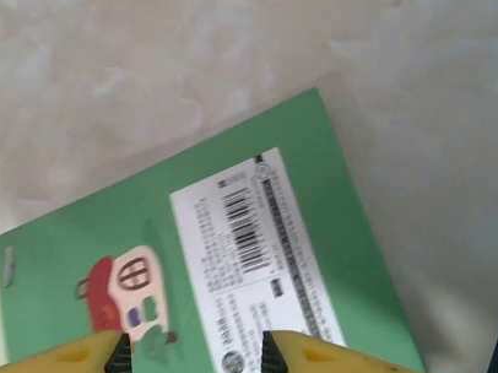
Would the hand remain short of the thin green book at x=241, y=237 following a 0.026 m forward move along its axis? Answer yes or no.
yes
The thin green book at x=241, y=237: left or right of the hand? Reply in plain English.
It's right for the thin green book at x=241, y=237.
